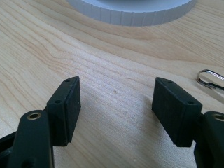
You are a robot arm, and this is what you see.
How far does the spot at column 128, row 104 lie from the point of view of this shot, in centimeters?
10.9 cm
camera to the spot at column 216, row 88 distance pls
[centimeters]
11.8 cm
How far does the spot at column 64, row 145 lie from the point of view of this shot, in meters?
0.070 m
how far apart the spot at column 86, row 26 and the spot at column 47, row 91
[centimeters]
7.5 cm
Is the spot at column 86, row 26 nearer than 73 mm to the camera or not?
Nope
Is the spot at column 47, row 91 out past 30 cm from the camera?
Nope
